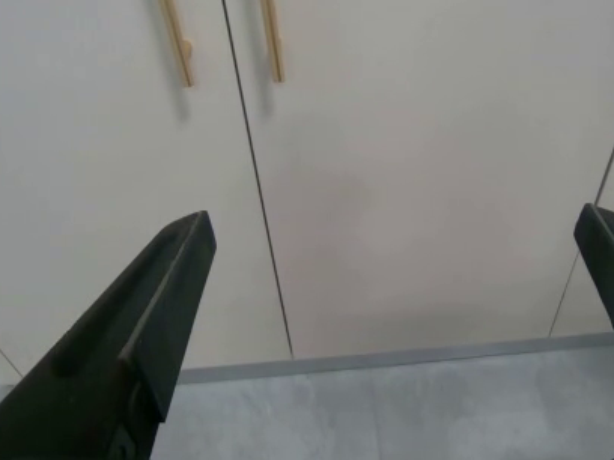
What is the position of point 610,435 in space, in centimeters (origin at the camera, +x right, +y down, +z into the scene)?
(44.6, 30.3, 66.4)

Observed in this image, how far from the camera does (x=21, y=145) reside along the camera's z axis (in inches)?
18.72

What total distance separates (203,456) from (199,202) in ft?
1.324

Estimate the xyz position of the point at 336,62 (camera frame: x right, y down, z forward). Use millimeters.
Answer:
(27, -148, 435)

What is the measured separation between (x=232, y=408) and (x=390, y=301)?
316 millimetres

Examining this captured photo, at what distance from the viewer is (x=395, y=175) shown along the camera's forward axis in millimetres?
514

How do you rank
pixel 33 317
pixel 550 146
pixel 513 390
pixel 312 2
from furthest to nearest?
pixel 513 390 → pixel 33 317 → pixel 550 146 → pixel 312 2

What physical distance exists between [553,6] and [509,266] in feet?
1.046

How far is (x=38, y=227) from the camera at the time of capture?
0.535 meters

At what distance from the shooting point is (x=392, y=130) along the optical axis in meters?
0.480

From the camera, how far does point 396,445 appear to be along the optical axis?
27.14 inches

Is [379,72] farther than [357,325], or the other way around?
[357,325]

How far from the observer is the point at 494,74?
1.467ft

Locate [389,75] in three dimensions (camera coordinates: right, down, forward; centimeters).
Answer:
(7.5, -14.0, 44.4)

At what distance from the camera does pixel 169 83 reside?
44.2 cm

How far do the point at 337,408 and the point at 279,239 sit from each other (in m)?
0.332

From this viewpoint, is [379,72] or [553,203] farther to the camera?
[553,203]

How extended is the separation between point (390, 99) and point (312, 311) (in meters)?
0.302

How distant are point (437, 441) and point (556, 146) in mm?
448

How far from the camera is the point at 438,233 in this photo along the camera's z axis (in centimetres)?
56.8

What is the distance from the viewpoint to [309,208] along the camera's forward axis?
53.5 centimetres

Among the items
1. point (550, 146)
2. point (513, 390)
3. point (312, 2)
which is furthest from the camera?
point (513, 390)

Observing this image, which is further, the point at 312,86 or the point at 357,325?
the point at 357,325
